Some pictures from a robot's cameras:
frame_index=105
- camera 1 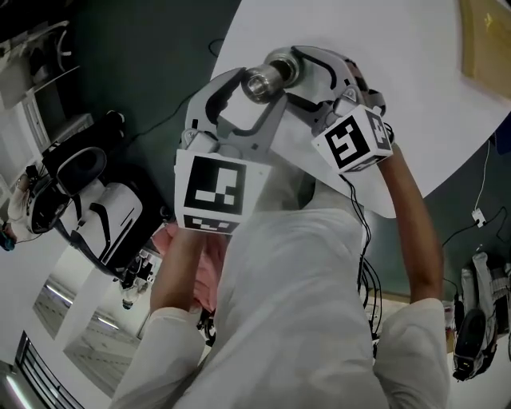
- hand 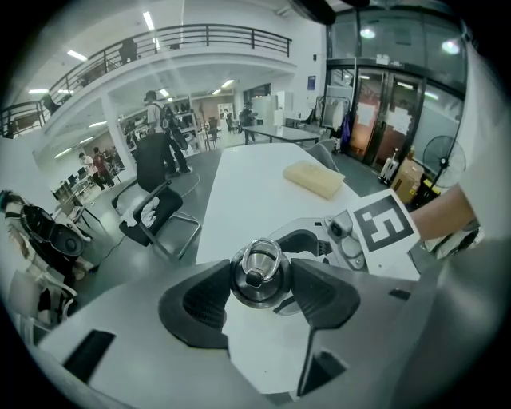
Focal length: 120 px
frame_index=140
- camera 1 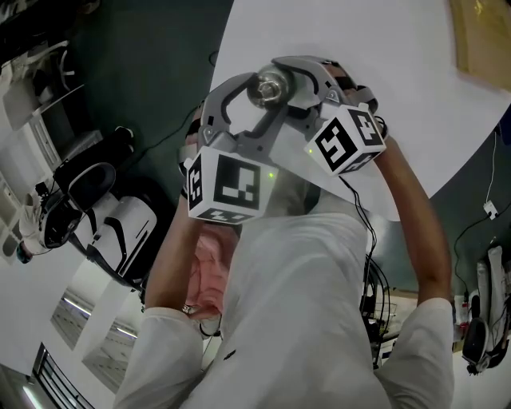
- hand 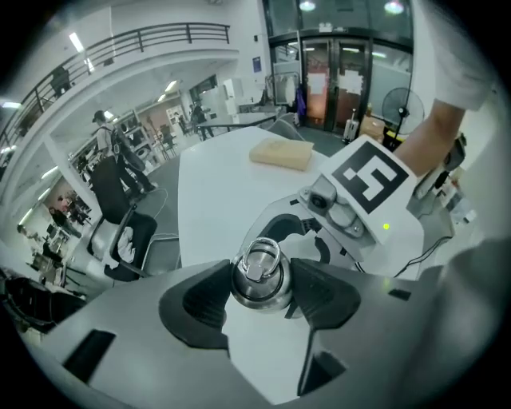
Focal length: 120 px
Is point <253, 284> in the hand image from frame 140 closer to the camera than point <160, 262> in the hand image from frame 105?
yes
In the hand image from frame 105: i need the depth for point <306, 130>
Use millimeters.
3557
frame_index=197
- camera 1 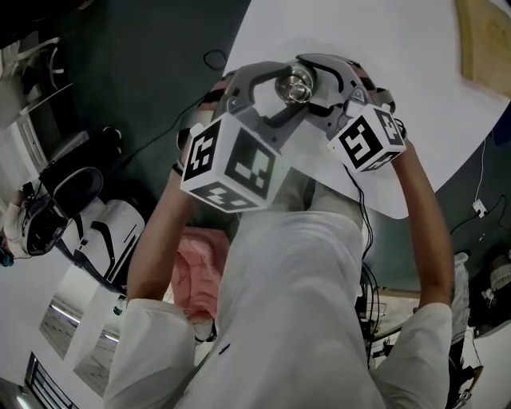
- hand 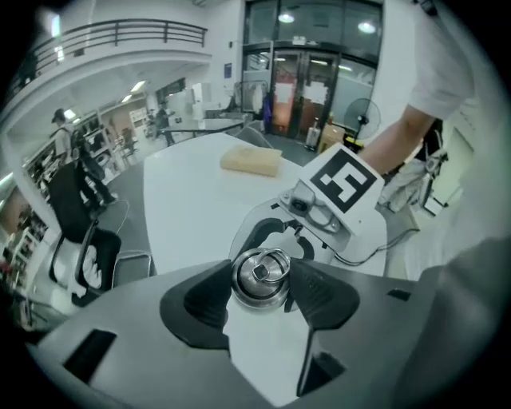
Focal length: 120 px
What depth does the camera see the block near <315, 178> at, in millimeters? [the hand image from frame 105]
513
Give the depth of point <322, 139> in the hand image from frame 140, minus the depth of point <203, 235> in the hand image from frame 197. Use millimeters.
2445
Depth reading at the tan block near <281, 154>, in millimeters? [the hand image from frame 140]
493
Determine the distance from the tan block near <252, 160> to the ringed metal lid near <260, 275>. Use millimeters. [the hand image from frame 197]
491
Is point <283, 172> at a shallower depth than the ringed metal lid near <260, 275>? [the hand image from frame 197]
no
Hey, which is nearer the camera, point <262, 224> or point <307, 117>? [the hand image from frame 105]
point <262, 224>
